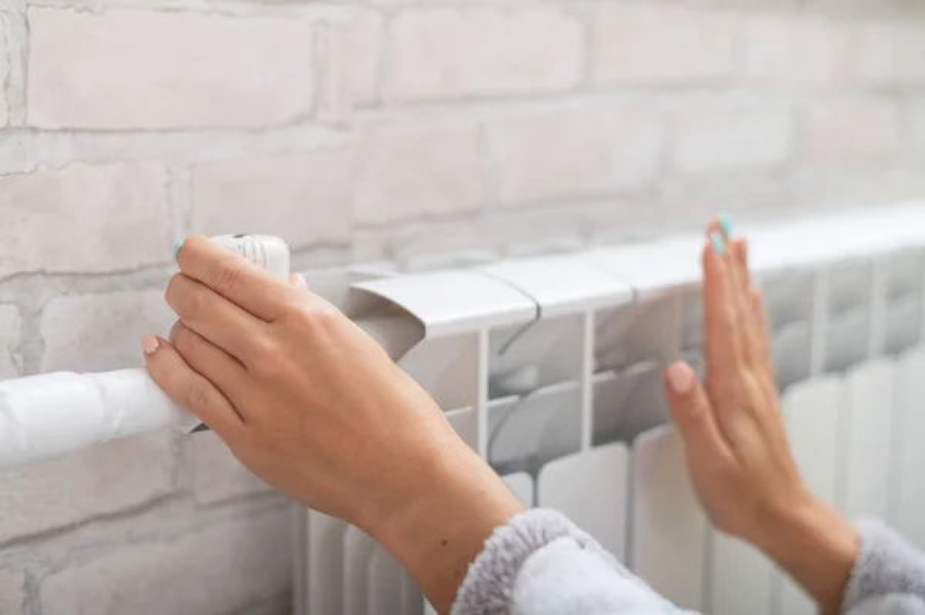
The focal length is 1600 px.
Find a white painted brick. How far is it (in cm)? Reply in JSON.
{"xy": [167, 68], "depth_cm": 111.3}
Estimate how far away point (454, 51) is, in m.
1.288
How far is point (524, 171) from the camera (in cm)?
135.9
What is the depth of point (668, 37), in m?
1.452
